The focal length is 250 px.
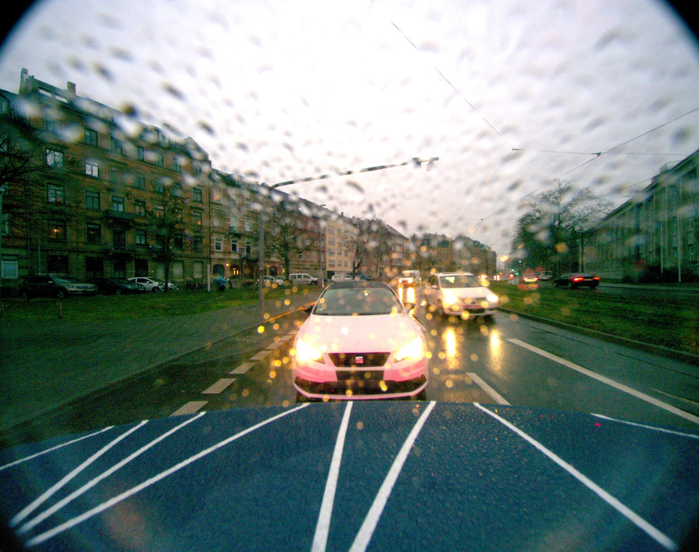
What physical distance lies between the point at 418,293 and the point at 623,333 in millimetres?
15867

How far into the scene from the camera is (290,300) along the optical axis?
16.6m

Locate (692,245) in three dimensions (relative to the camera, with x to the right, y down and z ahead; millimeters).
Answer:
(34101, -3323, 24479)

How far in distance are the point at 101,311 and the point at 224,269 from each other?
28854mm

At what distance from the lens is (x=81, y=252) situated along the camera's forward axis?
25.5 meters

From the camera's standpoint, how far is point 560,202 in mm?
42121

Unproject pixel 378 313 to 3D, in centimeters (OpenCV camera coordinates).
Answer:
(53, 66, 472)

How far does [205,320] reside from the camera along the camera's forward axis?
29.6 ft

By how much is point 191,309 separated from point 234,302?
2.95m

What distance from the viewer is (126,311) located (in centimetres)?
1094

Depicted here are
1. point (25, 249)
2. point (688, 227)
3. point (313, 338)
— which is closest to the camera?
point (313, 338)

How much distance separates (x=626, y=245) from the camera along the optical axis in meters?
41.5

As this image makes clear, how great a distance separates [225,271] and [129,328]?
33250 millimetres

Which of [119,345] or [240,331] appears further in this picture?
[240,331]

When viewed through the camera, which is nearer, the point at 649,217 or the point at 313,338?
the point at 313,338

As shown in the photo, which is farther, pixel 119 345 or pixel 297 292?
pixel 297 292

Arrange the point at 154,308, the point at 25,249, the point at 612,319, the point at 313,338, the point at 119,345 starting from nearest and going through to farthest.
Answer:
the point at 313,338 < the point at 119,345 < the point at 612,319 < the point at 154,308 < the point at 25,249

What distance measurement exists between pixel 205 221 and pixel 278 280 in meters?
15.5

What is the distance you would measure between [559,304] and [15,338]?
19245 millimetres

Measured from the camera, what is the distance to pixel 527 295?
16600 millimetres

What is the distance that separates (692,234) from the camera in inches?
969

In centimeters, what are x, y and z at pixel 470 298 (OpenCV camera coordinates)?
(411, 68, 846)

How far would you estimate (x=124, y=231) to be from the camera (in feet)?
95.7
